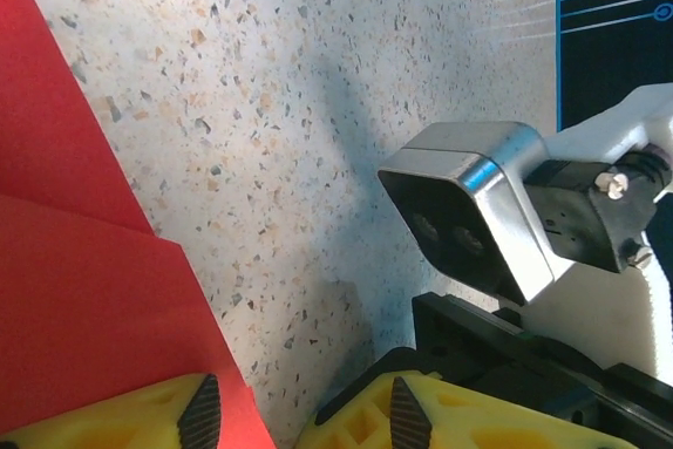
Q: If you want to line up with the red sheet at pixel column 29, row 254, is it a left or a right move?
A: left
